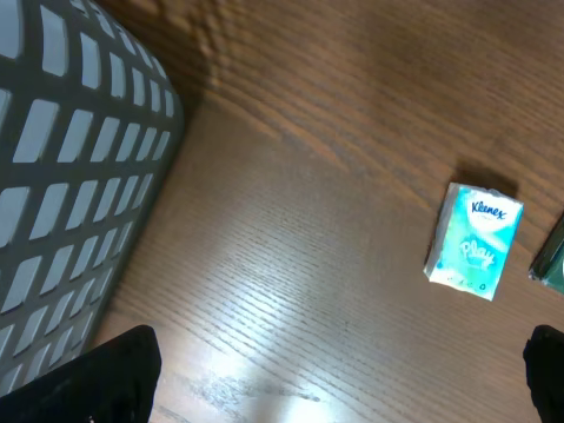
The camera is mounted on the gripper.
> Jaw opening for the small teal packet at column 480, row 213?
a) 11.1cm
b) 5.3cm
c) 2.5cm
b
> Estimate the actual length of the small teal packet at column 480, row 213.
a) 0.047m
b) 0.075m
b
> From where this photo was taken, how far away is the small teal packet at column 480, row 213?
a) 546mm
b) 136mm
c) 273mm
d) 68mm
c
